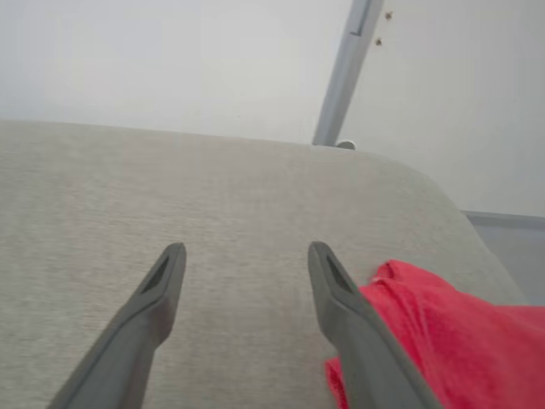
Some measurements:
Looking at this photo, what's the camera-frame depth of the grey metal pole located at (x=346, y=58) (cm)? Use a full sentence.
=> The camera is separated from the grey metal pole located at (x=346, y=58) by 50.2cm.
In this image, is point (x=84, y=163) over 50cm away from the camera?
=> no
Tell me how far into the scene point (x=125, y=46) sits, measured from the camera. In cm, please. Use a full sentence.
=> Relative to the camera, point (x=125, y=46) sits at a depth of 42.7cm.
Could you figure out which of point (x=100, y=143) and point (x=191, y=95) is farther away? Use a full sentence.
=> Of the pair point (x=100, y=143) and point (x=191, y=95), the one farther out is point (x=191, y=95).
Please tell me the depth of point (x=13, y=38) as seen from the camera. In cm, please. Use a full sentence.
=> In camera coordinates, point (x=13, y=38) has a depth of 38.9cm.
